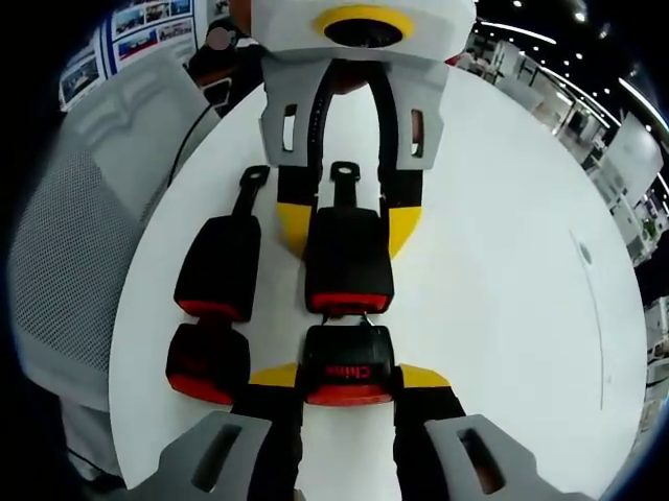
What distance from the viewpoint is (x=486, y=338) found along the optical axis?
0.460ft

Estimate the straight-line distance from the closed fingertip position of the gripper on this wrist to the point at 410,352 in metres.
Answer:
0.043

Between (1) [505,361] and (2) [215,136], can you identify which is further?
(2) [215,136]

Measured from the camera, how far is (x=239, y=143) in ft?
0.792

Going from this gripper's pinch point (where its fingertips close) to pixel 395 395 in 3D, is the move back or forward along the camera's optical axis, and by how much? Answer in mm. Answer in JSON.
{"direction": "back", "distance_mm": 35}

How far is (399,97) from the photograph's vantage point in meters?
0.086

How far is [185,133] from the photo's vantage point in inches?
9.59

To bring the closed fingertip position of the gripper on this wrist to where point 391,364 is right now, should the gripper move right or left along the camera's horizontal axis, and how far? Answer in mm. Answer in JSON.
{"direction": "right", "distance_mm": 22}

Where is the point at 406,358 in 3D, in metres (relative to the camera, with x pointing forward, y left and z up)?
(0.133, -0.043, -0.067)

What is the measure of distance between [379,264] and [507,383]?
0.489 ft

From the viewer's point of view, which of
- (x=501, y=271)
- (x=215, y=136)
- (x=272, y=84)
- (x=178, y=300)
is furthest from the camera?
(x=215, y=136)

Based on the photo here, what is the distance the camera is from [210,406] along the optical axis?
10.6 cm

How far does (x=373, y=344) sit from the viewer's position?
4.37 inches

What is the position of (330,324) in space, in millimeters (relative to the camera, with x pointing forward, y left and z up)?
(140, 7, -43)

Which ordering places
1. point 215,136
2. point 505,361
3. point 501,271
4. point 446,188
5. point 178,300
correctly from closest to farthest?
point 178,300 < point 505,361 < point 501,271 < point 446,188 < point 215,136

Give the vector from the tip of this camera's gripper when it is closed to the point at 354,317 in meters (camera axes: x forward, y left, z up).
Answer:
(0.017, -0.005, 0.022)

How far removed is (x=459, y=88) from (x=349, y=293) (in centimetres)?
83.7

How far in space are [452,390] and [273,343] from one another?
0.109m

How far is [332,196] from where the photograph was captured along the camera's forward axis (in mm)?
197

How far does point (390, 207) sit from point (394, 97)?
0.064m

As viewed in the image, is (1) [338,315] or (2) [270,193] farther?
(2) [270,193]

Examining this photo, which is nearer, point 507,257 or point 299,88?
point 299,88

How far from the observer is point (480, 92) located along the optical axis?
0.558m

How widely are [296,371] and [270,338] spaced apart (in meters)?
0.050

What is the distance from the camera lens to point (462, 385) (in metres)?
0.123

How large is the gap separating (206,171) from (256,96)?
25.6cm

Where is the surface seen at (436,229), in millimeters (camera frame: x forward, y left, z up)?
(188, -86, 27)
